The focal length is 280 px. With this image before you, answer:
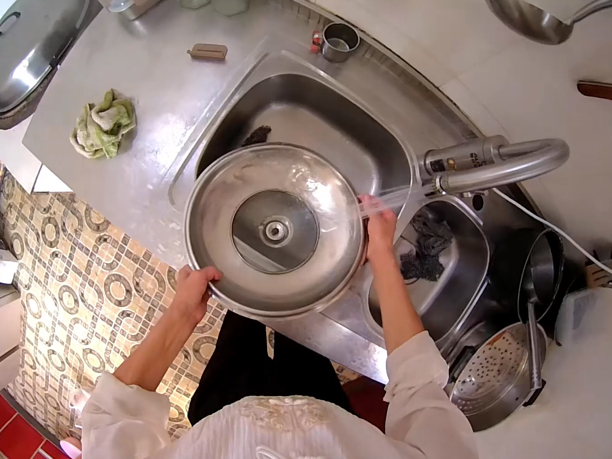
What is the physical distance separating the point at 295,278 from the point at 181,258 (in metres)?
0.224

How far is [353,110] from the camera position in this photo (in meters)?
0.536

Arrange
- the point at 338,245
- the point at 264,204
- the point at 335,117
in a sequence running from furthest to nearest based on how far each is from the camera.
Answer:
the point at 264,204 → the point at 335,117 → the point at 338,245

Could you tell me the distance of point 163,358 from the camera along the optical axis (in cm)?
33.8

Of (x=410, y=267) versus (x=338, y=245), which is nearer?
(x=338, y=245)

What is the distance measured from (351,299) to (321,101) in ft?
1.380

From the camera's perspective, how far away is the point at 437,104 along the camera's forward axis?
498 mm

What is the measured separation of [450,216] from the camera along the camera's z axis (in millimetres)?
633

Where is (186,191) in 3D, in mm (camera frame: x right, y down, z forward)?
(-220, -73, 479)

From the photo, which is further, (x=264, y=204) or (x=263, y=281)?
(x=264, y=204)

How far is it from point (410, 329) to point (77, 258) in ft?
5.371

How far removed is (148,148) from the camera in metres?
0.473

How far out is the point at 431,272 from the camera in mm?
689

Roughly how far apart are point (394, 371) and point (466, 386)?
1.609 ft

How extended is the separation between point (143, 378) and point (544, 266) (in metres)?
0.927

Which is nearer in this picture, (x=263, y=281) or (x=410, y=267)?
(x=263, y=281)

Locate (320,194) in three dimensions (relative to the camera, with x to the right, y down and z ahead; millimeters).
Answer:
(29, -69, 542)

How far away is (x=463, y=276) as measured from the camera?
0.684 m

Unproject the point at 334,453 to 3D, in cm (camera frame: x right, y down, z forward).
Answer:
(3.4, 22.8, 21.5)

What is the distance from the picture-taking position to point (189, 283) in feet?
1.298

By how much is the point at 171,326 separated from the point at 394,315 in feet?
1.129

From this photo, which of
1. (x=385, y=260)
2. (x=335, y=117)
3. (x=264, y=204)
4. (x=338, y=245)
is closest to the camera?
(x=385, y=260)

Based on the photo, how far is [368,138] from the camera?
0.580 metres
